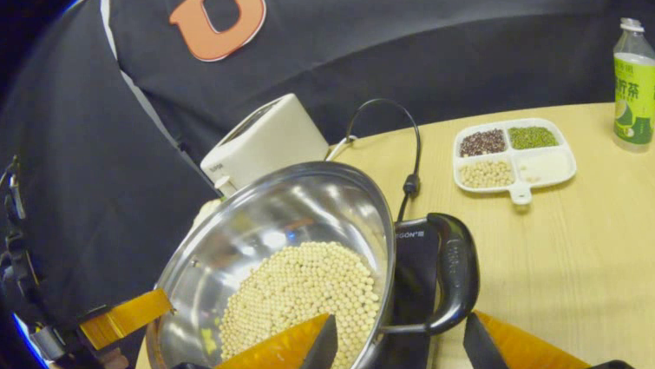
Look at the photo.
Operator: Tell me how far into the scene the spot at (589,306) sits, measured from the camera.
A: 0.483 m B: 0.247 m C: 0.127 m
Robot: C
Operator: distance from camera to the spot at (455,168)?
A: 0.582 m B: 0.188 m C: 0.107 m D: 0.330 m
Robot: D
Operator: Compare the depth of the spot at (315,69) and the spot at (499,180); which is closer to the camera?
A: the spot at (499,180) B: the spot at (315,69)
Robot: A
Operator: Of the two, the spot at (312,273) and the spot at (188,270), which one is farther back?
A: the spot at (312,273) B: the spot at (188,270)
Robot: B
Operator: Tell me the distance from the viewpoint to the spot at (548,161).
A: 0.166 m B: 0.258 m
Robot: B
